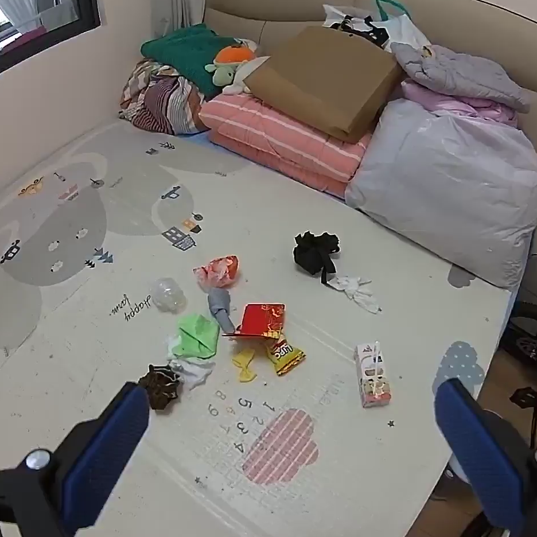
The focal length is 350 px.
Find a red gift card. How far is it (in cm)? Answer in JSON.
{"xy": [264, 319], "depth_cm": 72.5}
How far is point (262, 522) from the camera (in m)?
0.503
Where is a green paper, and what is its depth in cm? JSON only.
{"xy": [197, 331], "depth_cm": 70.3}
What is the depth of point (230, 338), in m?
0.725
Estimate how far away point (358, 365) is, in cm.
65.8
